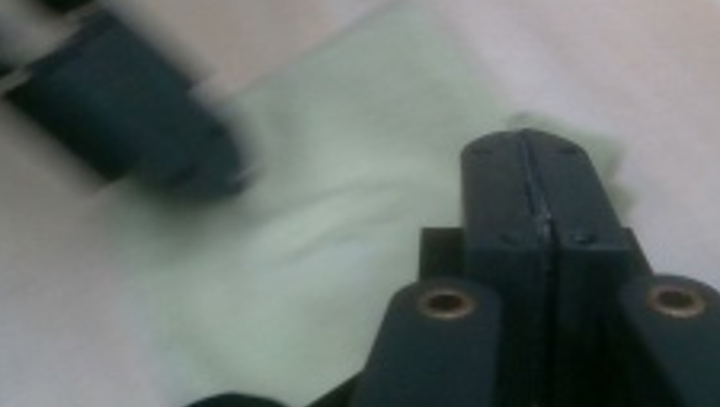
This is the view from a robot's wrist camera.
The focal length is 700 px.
> Find the distance between pixel (712, 142) and pixel (612, 370). Answer in cm.
9.4 cm
> In terms of depth, which comes first from the camera: pixel (612, 370) or pixel (353, 165)?
pixel (612, 370)
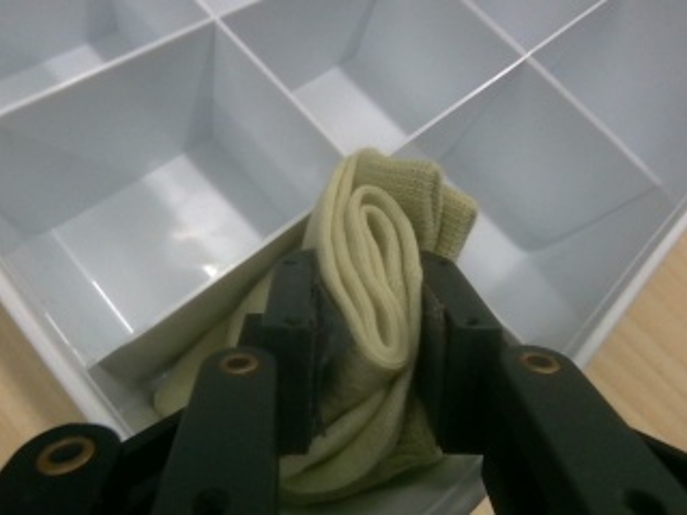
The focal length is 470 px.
> Find the distance between pixel (381, 172) and pixel (398, 39). Answer in cm.
11.1 cm
> In terms of depth, which comes first from the camera: pixel (381, 172) or pixel (398, 39)?
pixel (381, 172)
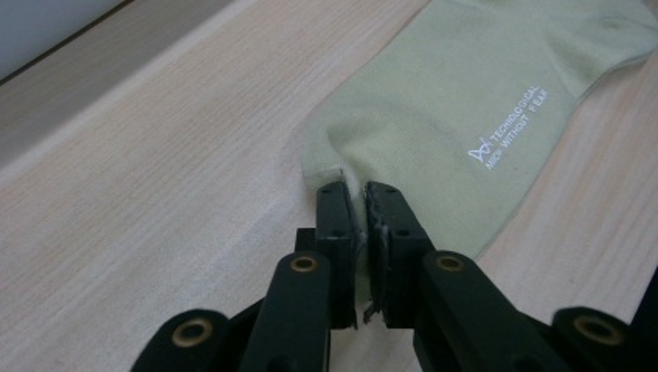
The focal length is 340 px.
> Find the distance between pixel (384, 208) and pixel (61, 17). Answer in cm.
15.2 cm
